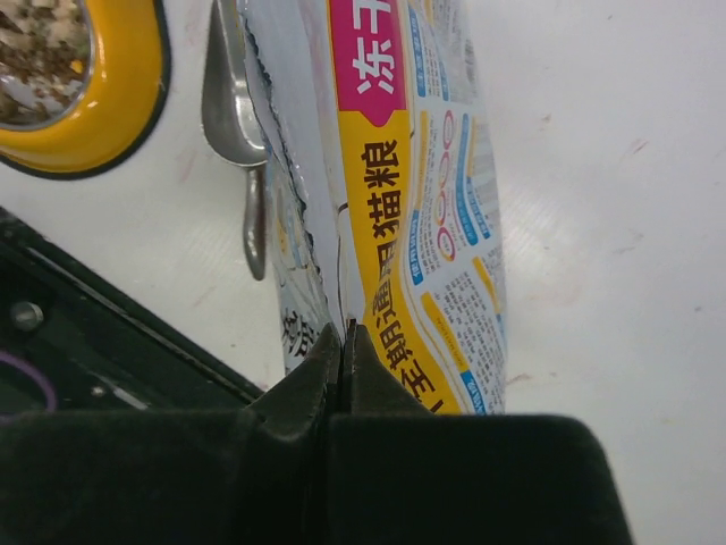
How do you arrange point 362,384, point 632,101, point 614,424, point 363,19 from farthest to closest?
1. point 614,424
2. point 632,101
3. point 363,19
4. point 362,384

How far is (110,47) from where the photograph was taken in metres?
0.359

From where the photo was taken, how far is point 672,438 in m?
0.424

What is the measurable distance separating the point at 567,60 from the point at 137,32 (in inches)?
14.47

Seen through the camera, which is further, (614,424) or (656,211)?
(614,424)

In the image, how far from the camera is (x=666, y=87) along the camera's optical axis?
1.236ft

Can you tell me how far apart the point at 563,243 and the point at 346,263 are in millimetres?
322

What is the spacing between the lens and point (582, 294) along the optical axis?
0.408 meters

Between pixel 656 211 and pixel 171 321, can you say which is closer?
pixel 656 211

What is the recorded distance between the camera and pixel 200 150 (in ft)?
1.338

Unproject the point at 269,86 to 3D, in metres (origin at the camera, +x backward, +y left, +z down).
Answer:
(-0.114, 0.025, -0.048)

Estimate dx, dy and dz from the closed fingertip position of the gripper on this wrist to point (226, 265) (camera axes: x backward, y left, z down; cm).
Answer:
(-27.4, 12.7, -2.9)

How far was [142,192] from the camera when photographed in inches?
16.42

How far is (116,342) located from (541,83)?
0.469 m

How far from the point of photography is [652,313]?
40.7 centimetres

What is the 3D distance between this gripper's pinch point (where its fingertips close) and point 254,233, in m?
0.247

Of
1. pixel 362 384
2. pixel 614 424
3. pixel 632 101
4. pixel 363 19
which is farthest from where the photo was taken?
pixel 614 424

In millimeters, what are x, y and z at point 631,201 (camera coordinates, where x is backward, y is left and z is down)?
(-393, -236, -65)

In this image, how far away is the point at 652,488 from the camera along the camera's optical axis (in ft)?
1.421

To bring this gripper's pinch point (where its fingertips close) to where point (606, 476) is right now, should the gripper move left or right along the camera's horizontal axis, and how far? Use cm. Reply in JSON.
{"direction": "right", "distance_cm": 2.3}

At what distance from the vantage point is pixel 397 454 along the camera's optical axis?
32 millimetres

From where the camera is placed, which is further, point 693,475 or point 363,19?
point 693,475

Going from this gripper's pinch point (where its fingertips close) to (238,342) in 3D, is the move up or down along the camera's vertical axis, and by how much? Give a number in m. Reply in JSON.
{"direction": "down", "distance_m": 0.046}

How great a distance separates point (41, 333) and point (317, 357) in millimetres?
457

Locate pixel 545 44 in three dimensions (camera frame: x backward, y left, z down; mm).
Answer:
(-377, -153, -196)

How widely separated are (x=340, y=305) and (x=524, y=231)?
0.312 meters

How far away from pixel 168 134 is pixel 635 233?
0.434m
